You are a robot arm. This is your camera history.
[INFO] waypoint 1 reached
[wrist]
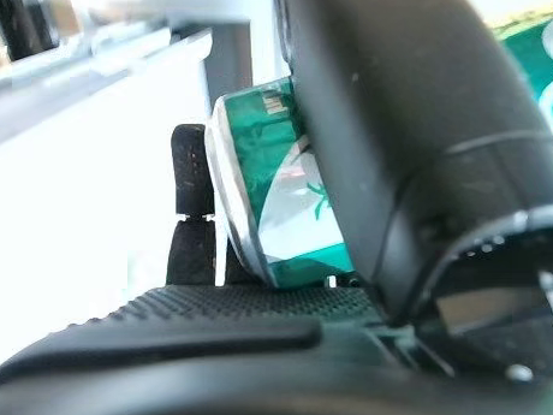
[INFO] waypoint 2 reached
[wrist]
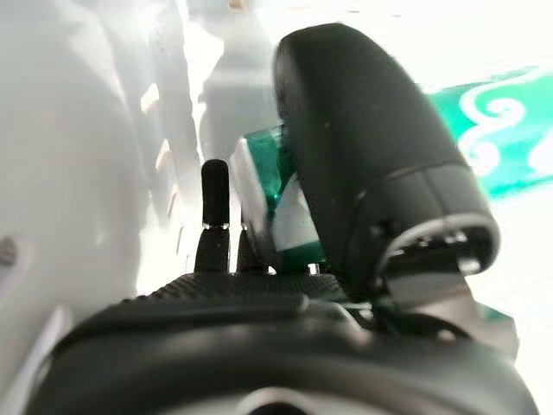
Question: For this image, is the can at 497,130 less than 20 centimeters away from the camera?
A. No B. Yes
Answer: B

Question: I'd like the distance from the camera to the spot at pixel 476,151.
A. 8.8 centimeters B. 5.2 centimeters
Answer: A

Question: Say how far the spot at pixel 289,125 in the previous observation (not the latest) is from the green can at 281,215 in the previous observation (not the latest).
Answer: 2.1 centimeters

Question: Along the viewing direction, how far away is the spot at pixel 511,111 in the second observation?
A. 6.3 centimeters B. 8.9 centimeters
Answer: B

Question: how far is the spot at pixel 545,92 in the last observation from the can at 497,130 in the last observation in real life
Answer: 2.3 centimeters

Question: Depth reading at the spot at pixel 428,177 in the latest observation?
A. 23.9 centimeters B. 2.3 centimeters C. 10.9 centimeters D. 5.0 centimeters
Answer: D

